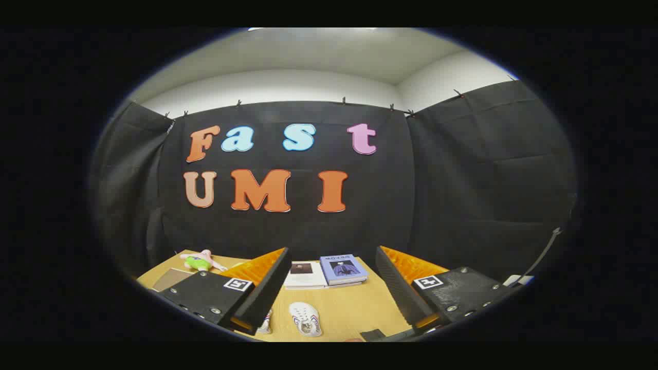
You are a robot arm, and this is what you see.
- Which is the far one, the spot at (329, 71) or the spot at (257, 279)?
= spot at (329, 71)
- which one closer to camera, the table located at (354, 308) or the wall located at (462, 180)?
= table
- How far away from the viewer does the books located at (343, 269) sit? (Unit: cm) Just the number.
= 68.2
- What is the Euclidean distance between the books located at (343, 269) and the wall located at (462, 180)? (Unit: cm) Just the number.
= 74.9
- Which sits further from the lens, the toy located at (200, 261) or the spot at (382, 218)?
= spot at (382, 218)
